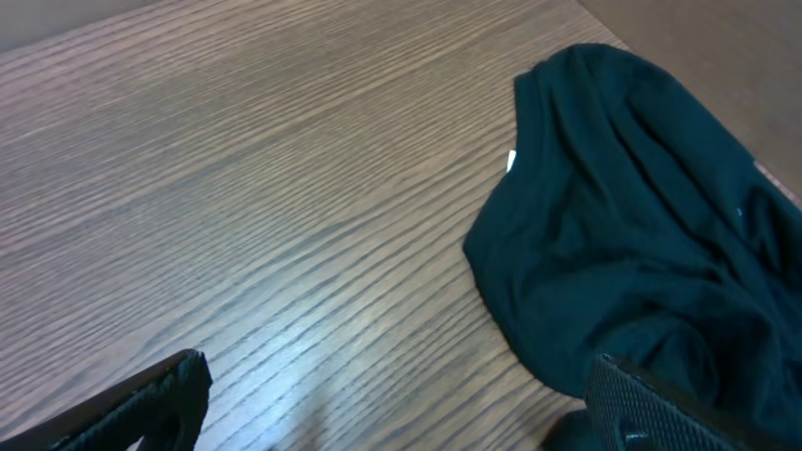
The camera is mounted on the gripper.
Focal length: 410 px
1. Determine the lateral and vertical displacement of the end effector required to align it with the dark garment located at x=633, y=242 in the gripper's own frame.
It's 15.9 centimeters to the right and 5.4 centimeters down.
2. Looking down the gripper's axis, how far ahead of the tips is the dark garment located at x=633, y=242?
Around 17.4 centimeters to go.
